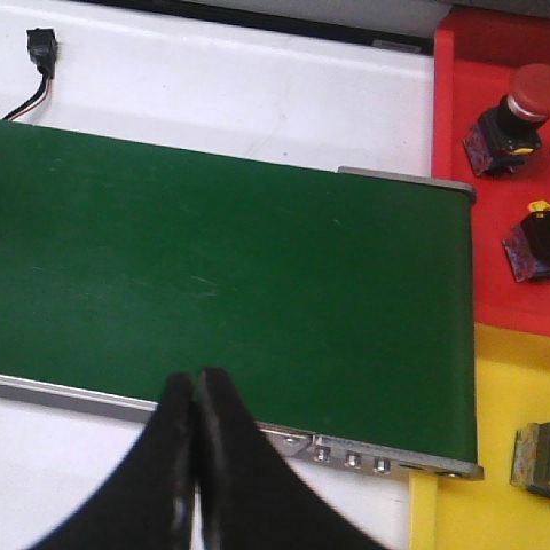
Moving the red button seen at (537, 85) the greatest distance sideways to touch a side border, which border, right or left, would it touch?
Left

If one sentence says the red button seen at (537, 85) is not left of centre and another says the red button seen at (537, 85) is not right of centre, which sentence is correct, the second or the first?
The first

